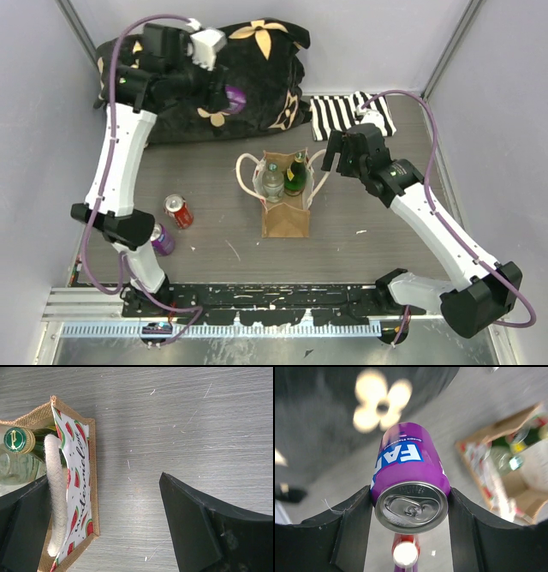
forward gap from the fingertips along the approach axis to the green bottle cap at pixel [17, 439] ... 5 cm
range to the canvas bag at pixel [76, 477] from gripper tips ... 11 cm
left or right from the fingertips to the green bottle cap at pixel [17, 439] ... left
